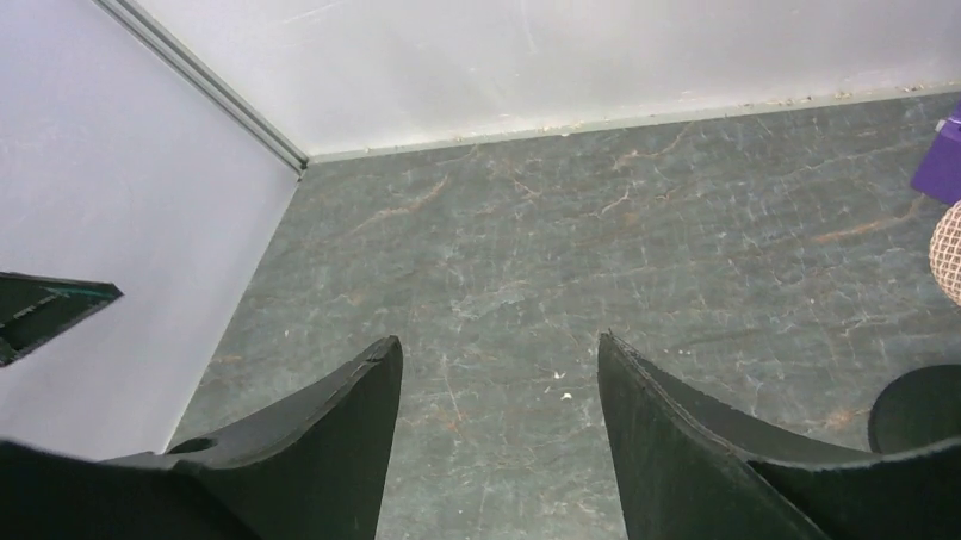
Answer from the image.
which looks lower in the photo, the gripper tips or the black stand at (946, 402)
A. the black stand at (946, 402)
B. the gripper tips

A. the black stand at (946, 402)

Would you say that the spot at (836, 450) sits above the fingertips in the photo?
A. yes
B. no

B. no

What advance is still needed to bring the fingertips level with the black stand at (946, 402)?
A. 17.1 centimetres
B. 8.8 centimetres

B. 8.8 centimetres

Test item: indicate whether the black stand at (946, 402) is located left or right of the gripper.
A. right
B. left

A. right

